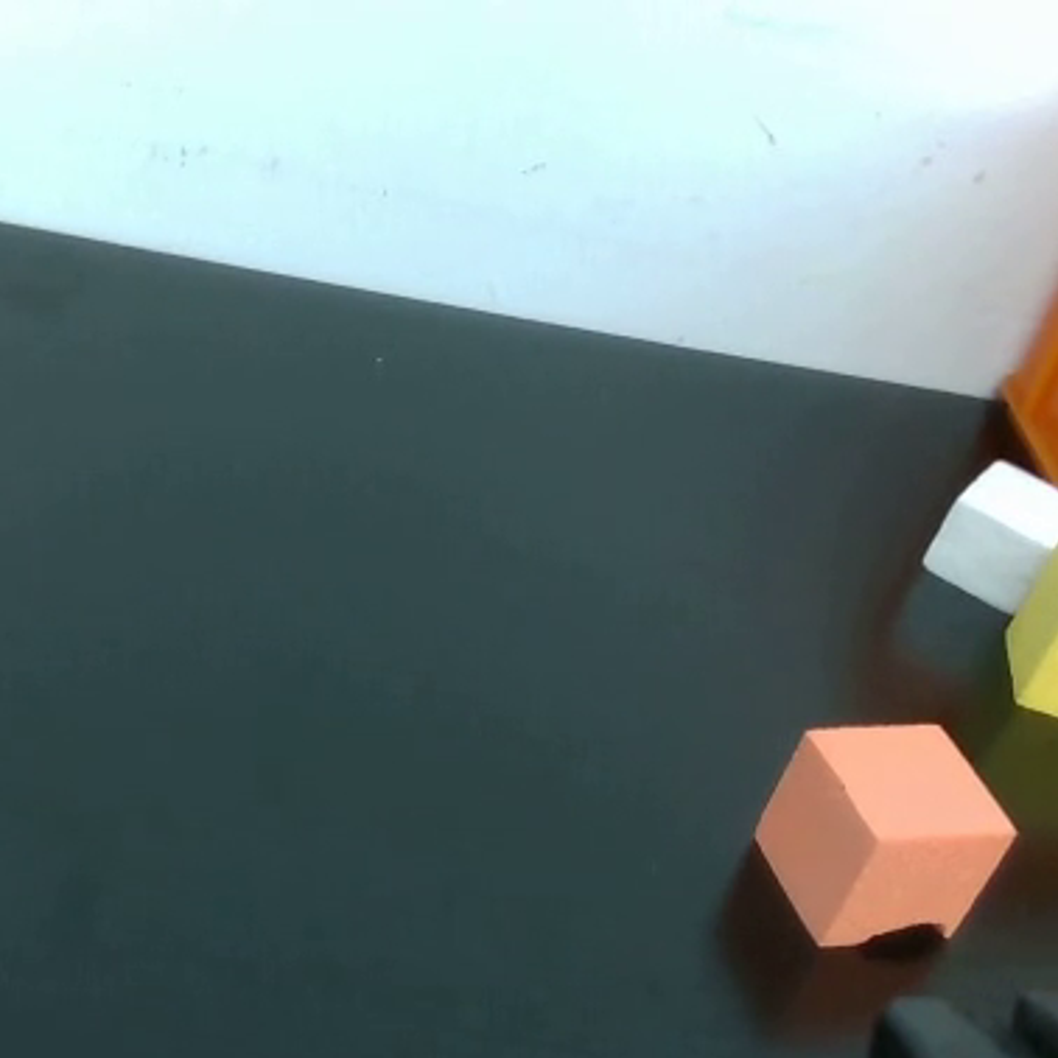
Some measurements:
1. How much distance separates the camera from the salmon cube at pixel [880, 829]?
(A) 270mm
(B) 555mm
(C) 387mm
(C) 387mm
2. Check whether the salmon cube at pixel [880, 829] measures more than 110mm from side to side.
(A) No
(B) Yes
(A) No
